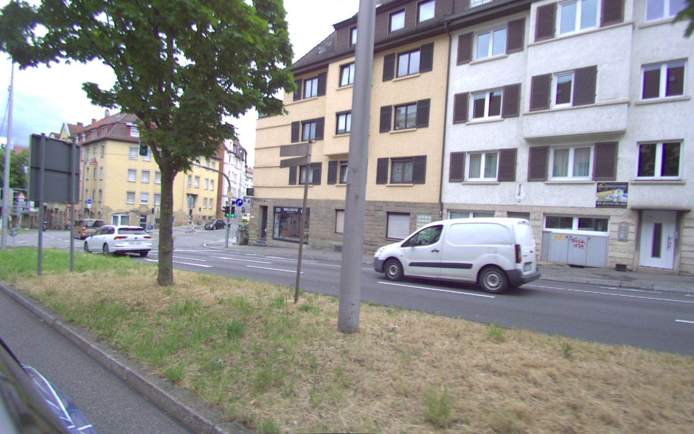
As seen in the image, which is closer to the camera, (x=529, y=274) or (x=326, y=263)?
(x=529, y=274)

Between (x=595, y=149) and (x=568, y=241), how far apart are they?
9823 mm

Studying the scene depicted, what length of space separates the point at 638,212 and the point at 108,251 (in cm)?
2161

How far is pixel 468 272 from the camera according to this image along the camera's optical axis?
8672mm

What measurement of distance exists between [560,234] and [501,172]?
33.0ft

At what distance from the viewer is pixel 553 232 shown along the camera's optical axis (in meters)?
7.65

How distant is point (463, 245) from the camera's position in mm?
8989

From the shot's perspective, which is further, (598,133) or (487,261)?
(598,133)

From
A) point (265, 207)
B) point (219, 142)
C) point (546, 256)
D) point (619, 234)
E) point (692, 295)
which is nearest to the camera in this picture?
point (219, 142)

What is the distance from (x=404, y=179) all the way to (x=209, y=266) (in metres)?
12.0

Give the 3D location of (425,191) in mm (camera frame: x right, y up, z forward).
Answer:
(4519, 1249, 19397)

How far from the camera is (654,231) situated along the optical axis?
13.7 m

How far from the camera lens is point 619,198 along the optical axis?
555 inches

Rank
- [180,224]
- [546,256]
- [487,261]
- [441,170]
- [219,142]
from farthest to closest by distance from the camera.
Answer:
[180,224]
[441,170]
[487,261]
[546,256]
[219,142]

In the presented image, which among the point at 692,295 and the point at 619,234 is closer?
the point at 692,295

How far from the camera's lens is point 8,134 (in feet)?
57.4

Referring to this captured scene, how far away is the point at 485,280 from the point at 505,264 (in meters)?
0.57

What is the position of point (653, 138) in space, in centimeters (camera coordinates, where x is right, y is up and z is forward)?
(1172, 282, 1355)

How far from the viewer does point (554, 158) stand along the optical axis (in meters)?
15.8

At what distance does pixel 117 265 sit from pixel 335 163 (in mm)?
14962

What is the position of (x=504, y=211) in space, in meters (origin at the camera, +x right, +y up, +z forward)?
(7.57, 0.21, 16.80)

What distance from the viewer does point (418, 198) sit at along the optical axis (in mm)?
19645

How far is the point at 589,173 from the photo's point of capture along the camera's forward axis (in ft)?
49.6
